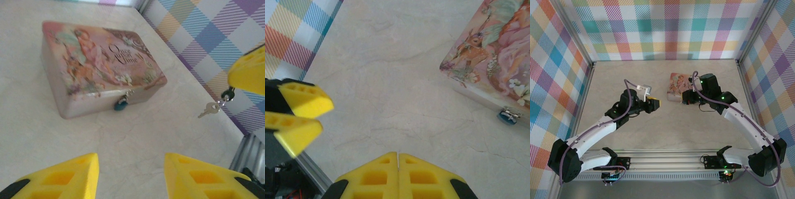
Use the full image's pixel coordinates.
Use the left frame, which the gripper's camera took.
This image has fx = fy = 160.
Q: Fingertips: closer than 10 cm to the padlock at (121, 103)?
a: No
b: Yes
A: a
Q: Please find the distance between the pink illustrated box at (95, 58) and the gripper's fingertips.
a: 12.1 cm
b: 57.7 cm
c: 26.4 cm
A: c
